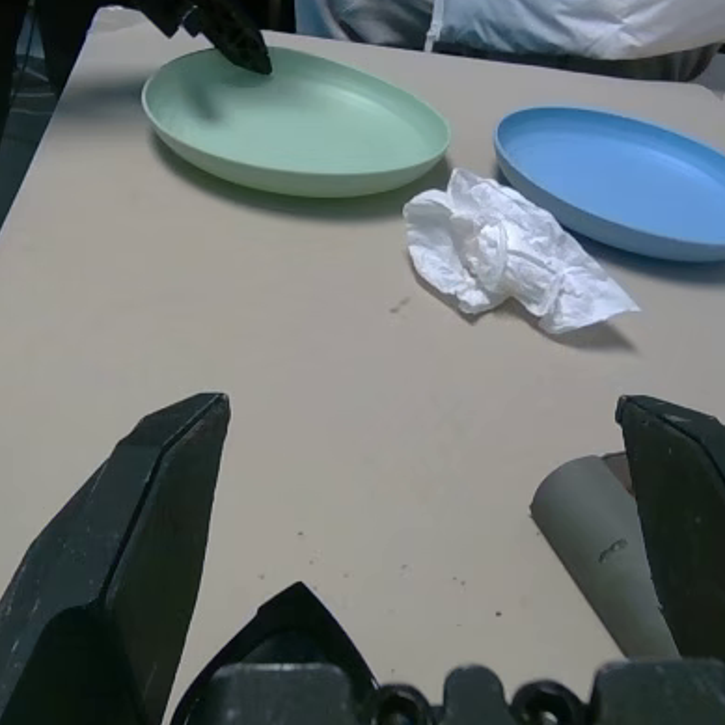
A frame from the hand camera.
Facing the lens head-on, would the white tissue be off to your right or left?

left

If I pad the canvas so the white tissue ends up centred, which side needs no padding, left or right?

left

